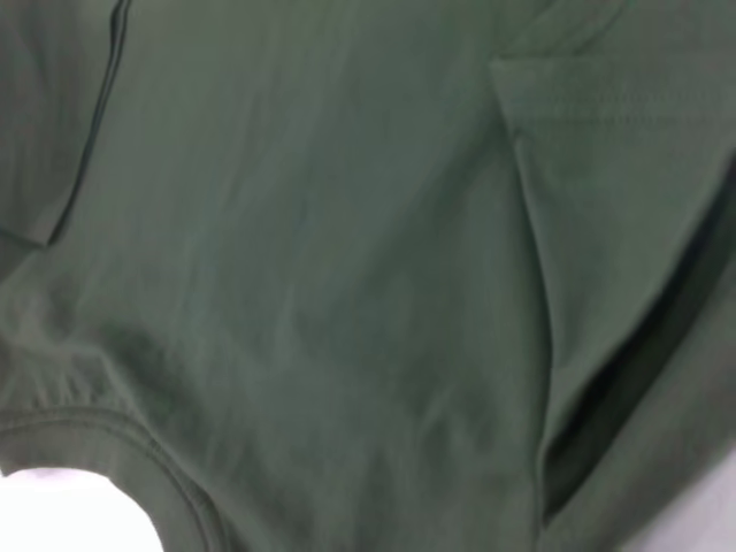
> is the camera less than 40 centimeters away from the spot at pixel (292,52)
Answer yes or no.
yes
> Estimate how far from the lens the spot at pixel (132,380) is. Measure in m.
0.316
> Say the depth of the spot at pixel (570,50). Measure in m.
0.243
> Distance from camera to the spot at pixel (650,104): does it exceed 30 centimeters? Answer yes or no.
no
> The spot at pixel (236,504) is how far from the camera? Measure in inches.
10.7
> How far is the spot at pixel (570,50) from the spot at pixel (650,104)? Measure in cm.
3.7
